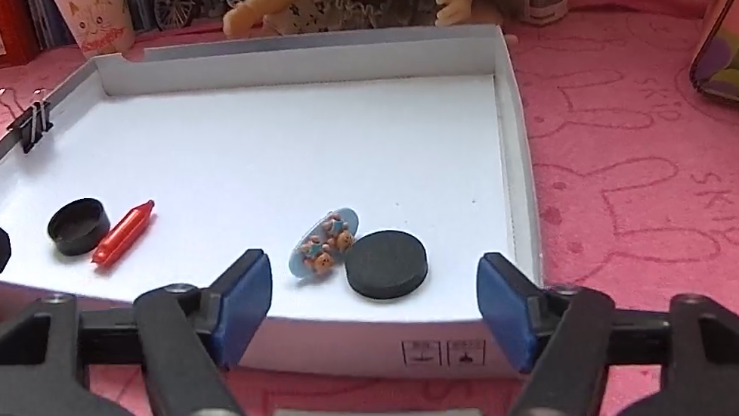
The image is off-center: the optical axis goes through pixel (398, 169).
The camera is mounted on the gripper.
What is the position of the black binder clip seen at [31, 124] in millimetres, measured from the camera along the axes x forward, y left, z up?

315, 226, 2

What translation vector, in millimetres, points from the camera to the black disc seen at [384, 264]? Axes: x forward, y left, z up.

221, -1, -55

